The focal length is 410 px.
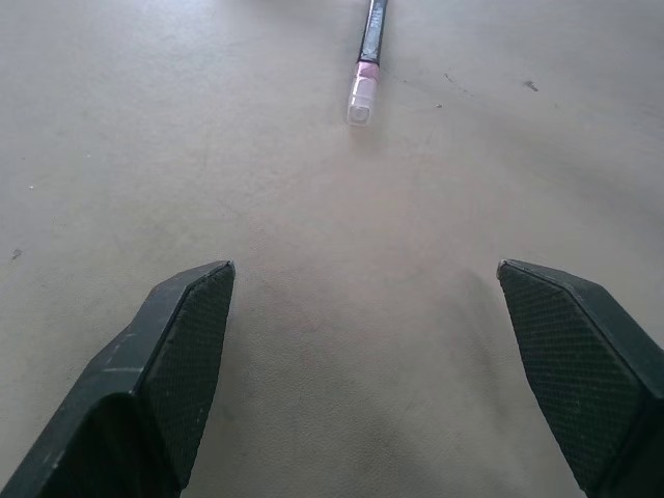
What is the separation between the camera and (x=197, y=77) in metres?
0.157

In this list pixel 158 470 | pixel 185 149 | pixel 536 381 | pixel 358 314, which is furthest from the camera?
pixel 185 149

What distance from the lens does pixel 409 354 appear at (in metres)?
0.107

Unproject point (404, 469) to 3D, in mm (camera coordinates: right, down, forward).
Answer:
(17, 51, 92)

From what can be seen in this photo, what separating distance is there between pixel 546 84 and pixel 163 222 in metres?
0.168

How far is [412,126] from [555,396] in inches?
4.30

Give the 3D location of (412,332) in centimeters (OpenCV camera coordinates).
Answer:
(2.2, 2.3, 10.9)

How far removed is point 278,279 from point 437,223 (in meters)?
0.053

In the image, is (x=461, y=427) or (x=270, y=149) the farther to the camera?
(x=270, y=149)

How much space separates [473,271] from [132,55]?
0.509ft

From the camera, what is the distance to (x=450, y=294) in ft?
0.376

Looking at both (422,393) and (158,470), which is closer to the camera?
(158,470)

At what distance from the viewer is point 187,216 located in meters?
0.122

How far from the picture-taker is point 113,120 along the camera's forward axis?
0.463 ft

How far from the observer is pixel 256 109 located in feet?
0.492

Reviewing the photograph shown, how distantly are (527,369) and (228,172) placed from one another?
0.336 ft

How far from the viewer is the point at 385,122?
0.506 ft

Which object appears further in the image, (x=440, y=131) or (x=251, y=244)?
(x=440, y=131)

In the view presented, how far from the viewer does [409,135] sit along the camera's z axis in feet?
0.496

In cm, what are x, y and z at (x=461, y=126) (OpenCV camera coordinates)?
(5.0, -4.7, 15.5)

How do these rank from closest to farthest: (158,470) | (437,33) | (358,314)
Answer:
(158,470) → (358,314) → (437,33)

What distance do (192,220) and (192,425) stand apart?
0.067 meters

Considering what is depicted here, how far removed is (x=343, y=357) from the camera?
10.5cm
